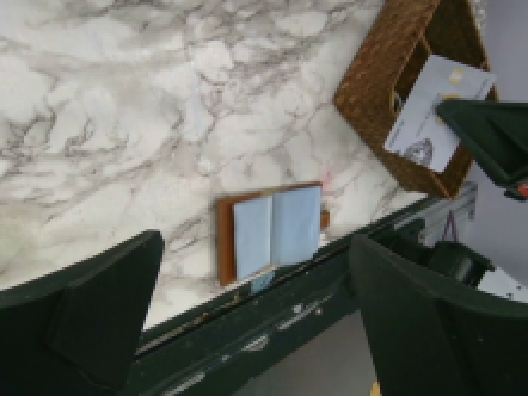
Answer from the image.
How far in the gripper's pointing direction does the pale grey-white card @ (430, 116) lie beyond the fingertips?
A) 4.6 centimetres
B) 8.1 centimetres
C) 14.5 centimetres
C)
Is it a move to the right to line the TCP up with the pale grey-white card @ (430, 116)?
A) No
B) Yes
B)
